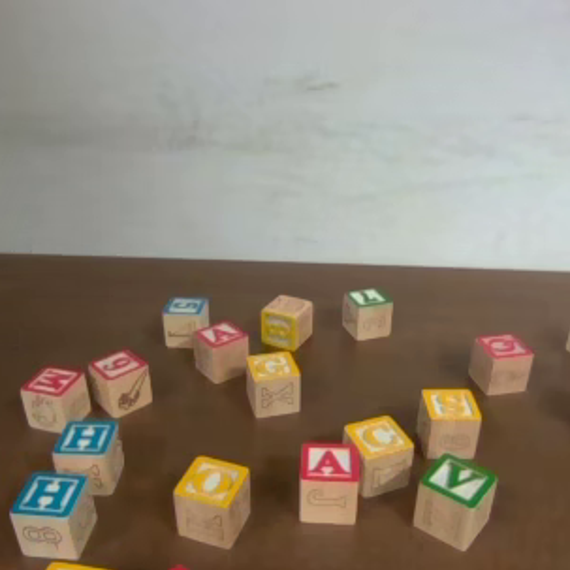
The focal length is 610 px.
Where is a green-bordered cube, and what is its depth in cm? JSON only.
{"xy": [458, 486], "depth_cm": 30.3}
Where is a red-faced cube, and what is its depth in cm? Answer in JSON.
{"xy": [53, 392], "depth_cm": 38.0}
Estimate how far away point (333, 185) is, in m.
0.58
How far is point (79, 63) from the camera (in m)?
0.56
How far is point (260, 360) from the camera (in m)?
0.41
